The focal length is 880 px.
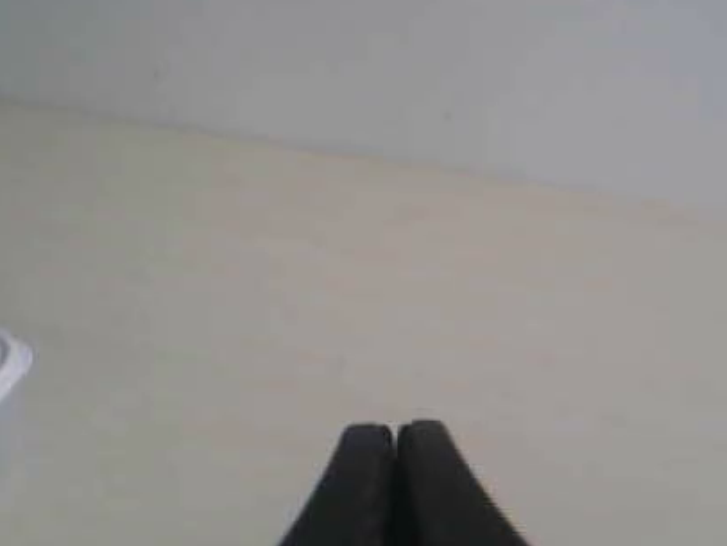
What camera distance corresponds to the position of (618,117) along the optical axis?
0.663 metres

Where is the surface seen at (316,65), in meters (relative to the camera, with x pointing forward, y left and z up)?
(0.704, 0.038, 0.167)

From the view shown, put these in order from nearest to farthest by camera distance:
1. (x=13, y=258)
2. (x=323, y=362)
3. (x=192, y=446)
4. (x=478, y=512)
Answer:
(x=478, y=512)
(x=192, y=446)
(x=323, y=362)
(x=13, y=258)

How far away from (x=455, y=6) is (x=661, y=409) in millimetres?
340

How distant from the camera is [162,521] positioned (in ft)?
1.261

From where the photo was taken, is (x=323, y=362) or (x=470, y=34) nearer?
(x=323, y=362)

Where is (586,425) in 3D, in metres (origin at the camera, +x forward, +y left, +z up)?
(0.451, -0.114, -0.077)

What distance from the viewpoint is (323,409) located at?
0.453 metres

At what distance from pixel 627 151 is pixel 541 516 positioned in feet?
1.201

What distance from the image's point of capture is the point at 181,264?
22.37 inches

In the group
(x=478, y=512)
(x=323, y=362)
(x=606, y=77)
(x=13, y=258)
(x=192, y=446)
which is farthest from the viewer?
(x=606, y=77)

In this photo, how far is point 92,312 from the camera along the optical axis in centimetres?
51.6

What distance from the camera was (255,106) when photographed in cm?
73.7

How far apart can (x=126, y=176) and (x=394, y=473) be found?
1.999 ft

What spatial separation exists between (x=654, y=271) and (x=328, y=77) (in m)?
0.296

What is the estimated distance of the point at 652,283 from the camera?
0.576 metres

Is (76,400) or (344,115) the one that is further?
(344,115)

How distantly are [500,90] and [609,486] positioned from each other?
0.355 metres

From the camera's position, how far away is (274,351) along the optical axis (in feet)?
1.616

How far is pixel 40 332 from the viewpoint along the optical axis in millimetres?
498

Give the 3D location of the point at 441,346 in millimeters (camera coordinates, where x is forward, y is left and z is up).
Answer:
(503, -44, -42)

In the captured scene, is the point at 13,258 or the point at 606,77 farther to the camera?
the point at 606,77

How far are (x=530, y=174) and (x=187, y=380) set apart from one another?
355 mm
